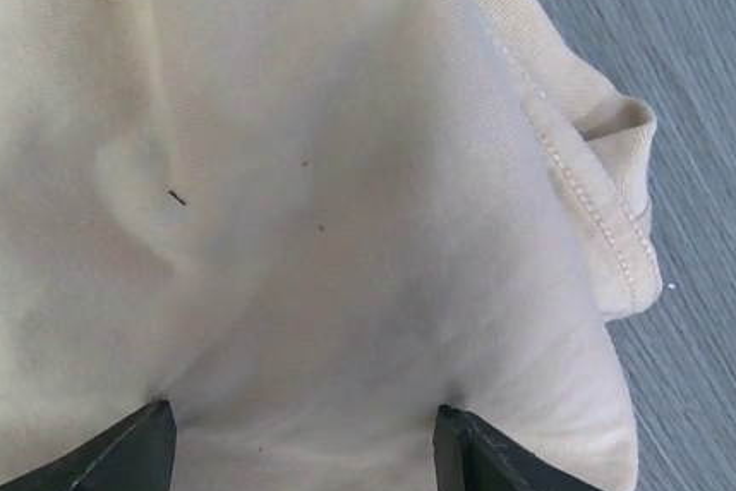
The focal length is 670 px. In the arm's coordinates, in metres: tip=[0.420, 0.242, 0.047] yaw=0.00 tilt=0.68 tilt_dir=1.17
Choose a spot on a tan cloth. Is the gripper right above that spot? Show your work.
Tan cloth: at (407, 227)
Going straight down, the gripper lands at: (304, 427)
Gap right in the image ≈ 0.013 m
Gap up in the image ≈ 0.045 m
Image right, in the arm's axes = (cos(yaw), sin(yaw)) = (cos(0.00), sin(0.00)) = (1.000, 0.000)
Image up, in the arm's axes = (-sin(yaw), cos(yaw)) = (0.000, 1.000)
Move = gap right · image right + gap up · image up = 0.013 · (1.000, 0.000) + 0.045 · (0.000, 1.000) = (0.013, 0.045) m
Target = tip + move = (0.420, 0.242) + (0.013, 0.045) = (0.433, 0.287) m
Distance to move = √(0.013² + 0.045²) = 0.047 m
Lined up (within 0.02 m)? 0.047 ≥ 0.02, so no
